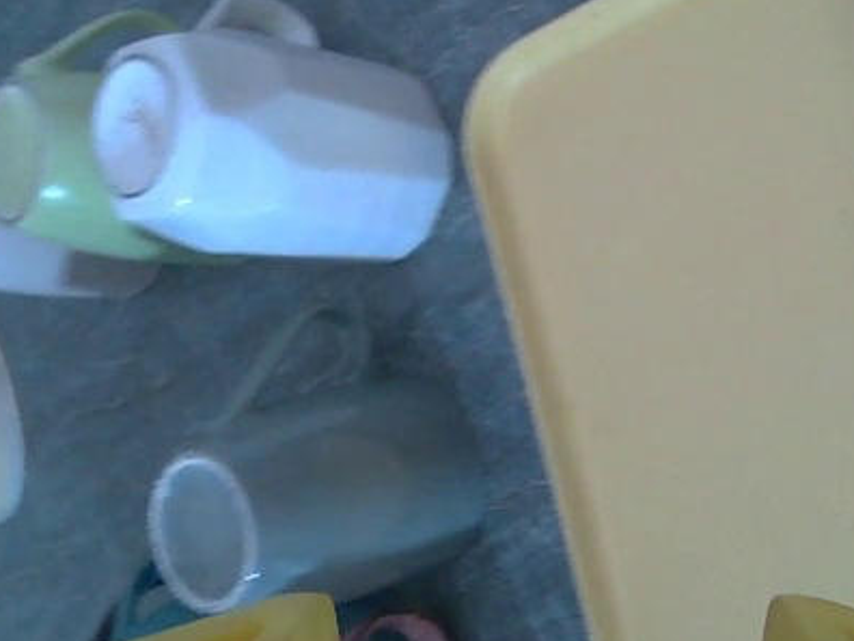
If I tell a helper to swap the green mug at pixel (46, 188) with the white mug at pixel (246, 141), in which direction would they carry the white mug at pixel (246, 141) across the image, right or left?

left

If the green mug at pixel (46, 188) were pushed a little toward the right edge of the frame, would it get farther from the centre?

no

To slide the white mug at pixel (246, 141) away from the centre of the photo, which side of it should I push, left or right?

right

